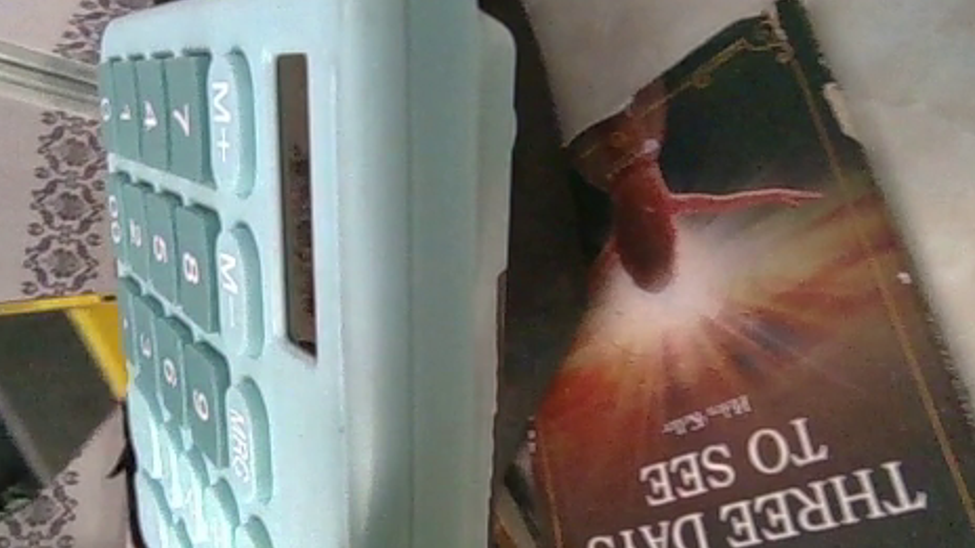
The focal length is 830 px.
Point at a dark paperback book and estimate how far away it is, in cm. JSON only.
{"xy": [761, 473], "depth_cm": 25.3}
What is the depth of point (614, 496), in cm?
29.3
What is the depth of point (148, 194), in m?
0.149
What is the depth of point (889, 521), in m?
0.222
